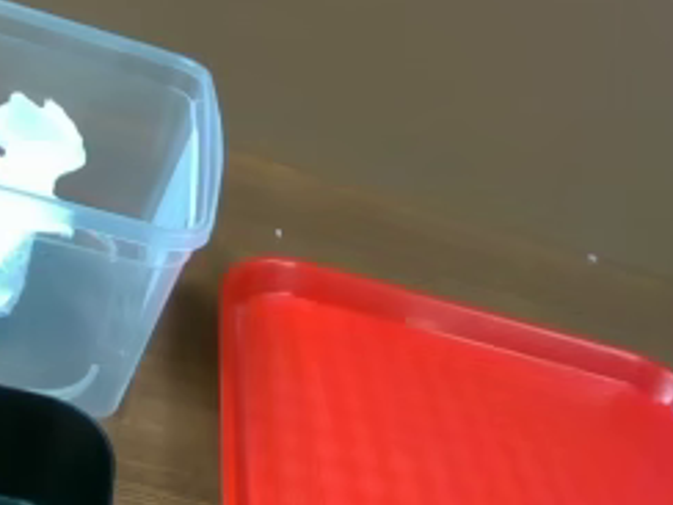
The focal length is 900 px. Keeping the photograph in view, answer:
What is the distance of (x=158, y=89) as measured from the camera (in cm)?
44.0

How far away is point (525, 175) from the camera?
0.668 metres

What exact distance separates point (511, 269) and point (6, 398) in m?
0.421

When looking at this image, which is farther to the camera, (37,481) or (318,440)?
(318,440)

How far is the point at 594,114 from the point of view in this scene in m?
0.651

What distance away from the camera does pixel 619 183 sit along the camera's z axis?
68.2 cm

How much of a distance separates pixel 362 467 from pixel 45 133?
0.202m

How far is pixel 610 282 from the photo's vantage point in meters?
0.680

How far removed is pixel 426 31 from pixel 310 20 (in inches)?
3.06

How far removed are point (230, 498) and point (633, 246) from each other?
47.0cm

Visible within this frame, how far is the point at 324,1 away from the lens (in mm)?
586

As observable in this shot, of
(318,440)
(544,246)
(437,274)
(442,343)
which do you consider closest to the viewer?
(318,440)

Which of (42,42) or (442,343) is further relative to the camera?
(442,343)

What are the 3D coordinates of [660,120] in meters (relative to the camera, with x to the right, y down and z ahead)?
(0.226, -0.094, 0.659)

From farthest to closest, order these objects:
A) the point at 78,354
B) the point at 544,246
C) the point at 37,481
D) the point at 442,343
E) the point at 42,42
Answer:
the point at 544,246 → the point at 442,343 → the point at 42,42 → the point at 78,354 → the point at 37,481

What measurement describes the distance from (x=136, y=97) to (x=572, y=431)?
11.06 inches

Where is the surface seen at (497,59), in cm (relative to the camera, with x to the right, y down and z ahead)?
(10.7, -13.1, 62.1)

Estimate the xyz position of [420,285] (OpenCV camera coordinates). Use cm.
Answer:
(5.0, 2.0, 55.9)

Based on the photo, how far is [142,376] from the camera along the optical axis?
1.261ft

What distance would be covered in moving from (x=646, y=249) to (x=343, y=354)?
0.349 metres

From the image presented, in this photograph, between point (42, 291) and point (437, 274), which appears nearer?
point (42, 291)

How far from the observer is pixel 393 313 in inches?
19.78

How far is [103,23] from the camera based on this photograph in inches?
22.69
